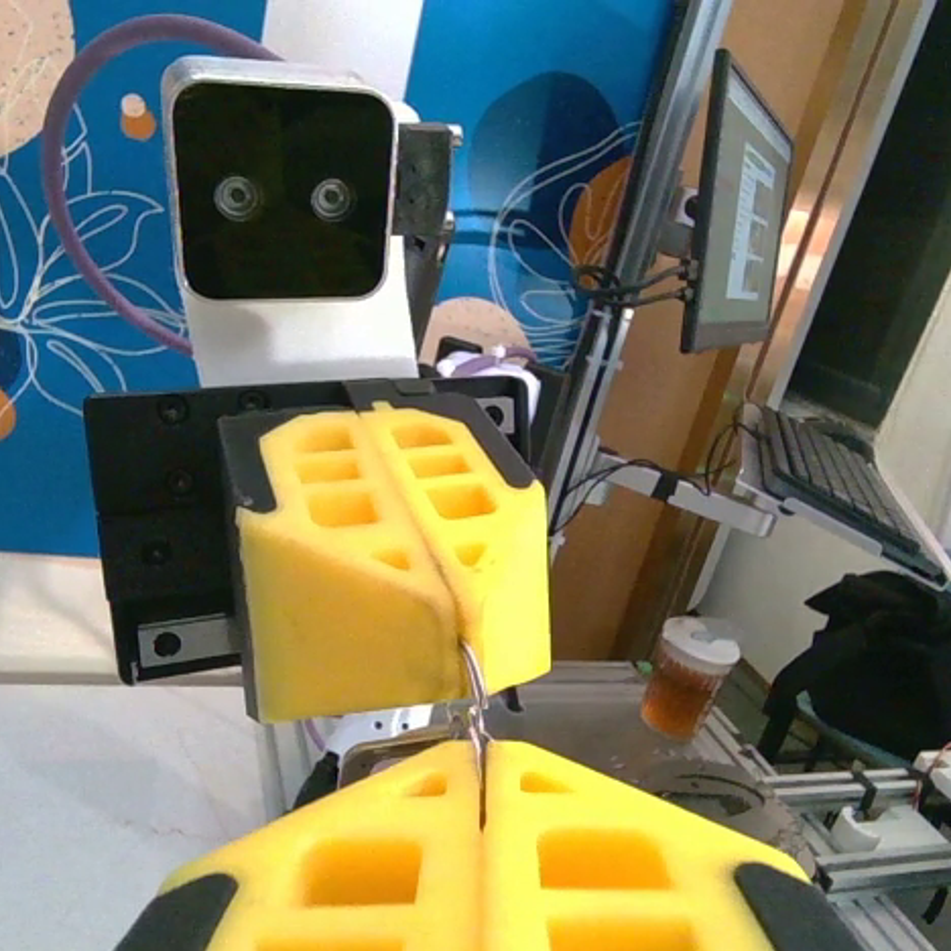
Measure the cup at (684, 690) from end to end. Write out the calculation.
Physical span ≈ 15.0 cm
Opposite edges: (669, 737), (709, 619)
Apparent span = √((709 − 669)² + (737 − 619)²) = 125 px
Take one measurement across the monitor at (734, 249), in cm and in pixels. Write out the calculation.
Physical span ≈ 22.1 cm
Opposite edges: (722, 347), (755, 91)
Apparent span = √((755 − 722)² + (347 − 91)²) = 258 px
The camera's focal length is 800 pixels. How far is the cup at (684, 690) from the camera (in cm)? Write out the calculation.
Depth = focal length × physical span / apparent span = 800 × 15.0 / 125 = 96.0 cm
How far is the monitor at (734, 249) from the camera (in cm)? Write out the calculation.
Depth = focal length × physical span / apparent span = 800 × 22.1 / 258 = 68.5 cm
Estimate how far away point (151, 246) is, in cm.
67.4
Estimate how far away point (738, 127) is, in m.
0.664
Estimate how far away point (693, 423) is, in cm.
118.0
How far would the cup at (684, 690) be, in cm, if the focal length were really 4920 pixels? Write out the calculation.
Depth = focal length × physical span / apparent span = 4920 × 15.0 / 125 = 590.4 cm
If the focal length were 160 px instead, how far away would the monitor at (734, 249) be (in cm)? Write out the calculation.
Depth = focal length × physical span / apparent span = 160 × 22.1 / 258 = 13.7 cm
